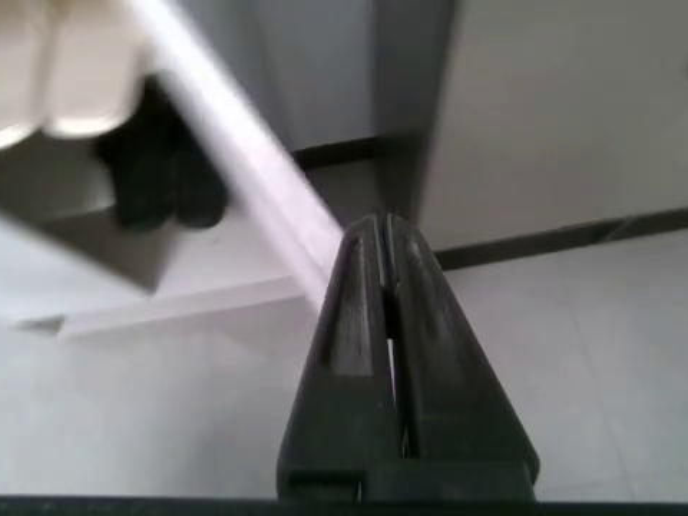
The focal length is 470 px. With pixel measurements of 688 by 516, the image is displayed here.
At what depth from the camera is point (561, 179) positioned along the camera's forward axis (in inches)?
24.85

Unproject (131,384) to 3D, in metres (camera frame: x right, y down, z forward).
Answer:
(-0.442, 0.263, 0.976)

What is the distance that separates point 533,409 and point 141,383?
0.80m

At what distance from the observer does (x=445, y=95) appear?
0.41 metres

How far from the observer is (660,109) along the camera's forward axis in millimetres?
504

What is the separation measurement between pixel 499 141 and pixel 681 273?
28.58 inches

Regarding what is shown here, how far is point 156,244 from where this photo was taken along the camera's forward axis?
879 millimetres

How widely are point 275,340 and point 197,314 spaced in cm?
18.1

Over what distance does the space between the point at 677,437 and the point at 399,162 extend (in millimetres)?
767

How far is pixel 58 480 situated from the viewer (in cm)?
93.2

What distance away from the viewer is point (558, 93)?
1.463 feet

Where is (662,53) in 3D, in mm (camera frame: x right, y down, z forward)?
(286, -184, 416)

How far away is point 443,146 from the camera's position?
0.50 m

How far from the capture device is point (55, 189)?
2.173ft

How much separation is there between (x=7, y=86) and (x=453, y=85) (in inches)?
15.36

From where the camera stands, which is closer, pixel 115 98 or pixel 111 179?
pixel 115 98

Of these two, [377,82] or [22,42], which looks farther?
[377,82]

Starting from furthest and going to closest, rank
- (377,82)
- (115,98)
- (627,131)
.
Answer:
1. (377,82)
2. (627,131)
3. (115,98)

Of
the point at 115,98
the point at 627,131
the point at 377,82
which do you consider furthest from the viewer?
the point at 377,82

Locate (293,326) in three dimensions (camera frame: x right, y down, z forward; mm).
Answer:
(-108, 143, 989)

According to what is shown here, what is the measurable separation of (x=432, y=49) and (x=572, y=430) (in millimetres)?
805

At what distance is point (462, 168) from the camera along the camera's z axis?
21.74 inches
